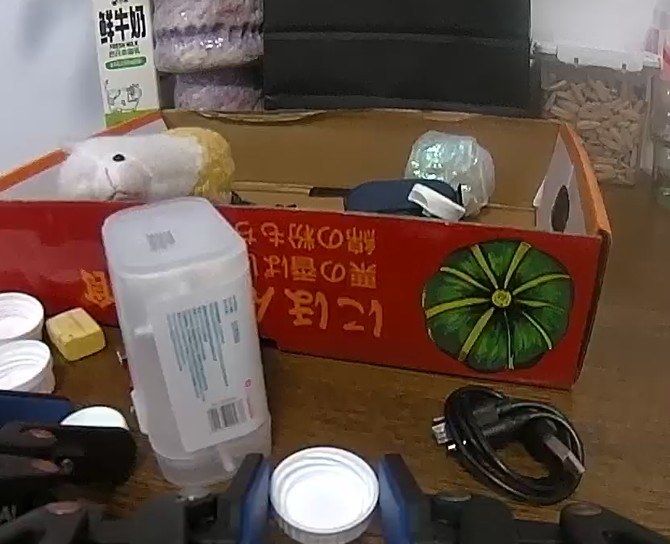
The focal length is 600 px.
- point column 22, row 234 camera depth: 11.2 inches
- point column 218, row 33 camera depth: 22.4 inches
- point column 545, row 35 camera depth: 22.5 inches
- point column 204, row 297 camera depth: 6.7 inches
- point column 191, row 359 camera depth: 6.8 inches
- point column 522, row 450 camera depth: 8.0 inches
